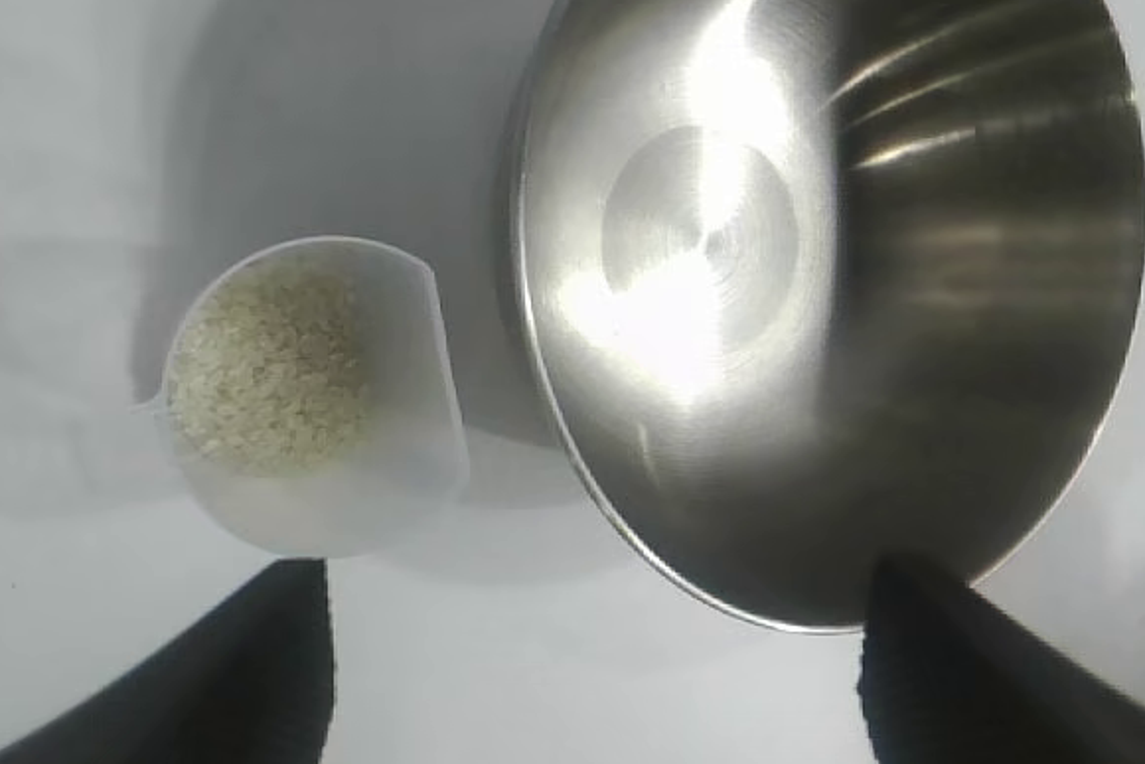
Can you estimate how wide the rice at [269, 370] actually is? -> 56 millimeters
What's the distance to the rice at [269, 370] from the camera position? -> 297 millimeters
